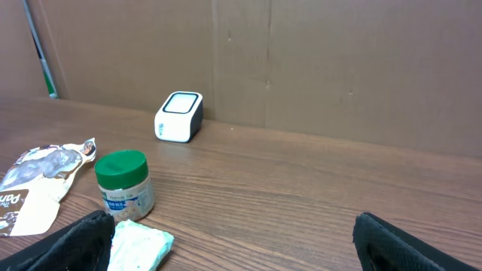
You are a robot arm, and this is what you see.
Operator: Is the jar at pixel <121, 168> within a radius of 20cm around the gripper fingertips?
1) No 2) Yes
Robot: 1)
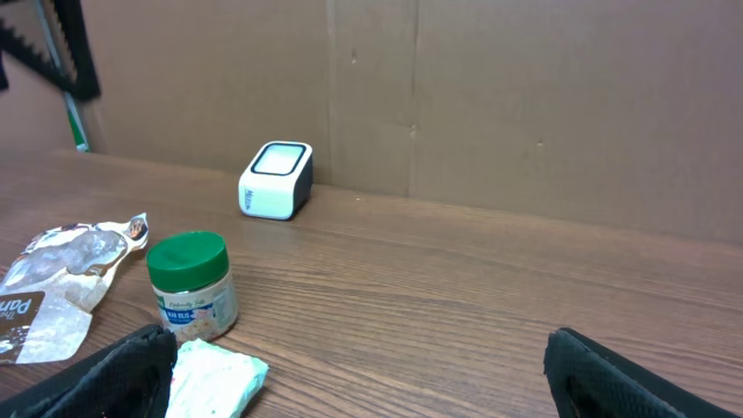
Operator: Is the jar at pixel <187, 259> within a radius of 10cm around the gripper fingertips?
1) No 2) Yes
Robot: 1)
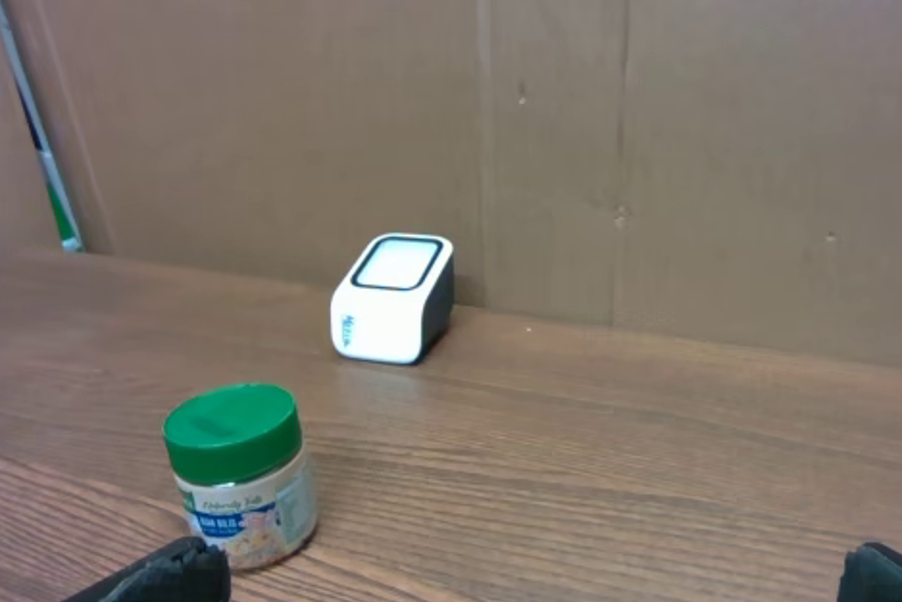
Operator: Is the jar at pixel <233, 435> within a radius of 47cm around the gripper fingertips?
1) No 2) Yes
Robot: 2)
